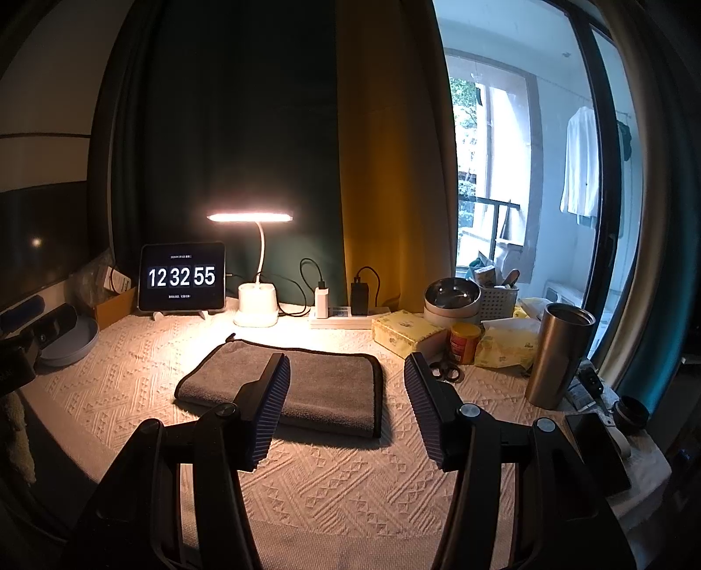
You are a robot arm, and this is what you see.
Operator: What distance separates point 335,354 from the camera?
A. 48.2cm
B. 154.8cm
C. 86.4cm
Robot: A.
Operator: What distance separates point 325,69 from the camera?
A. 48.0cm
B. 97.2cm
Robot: A.
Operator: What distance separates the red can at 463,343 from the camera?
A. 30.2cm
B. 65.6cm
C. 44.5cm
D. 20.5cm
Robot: C.
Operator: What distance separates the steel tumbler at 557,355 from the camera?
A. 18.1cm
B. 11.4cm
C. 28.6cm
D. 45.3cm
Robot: C.
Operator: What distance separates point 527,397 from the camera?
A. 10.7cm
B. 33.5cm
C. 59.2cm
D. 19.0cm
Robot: B.
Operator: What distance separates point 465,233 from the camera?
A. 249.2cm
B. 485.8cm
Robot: A.
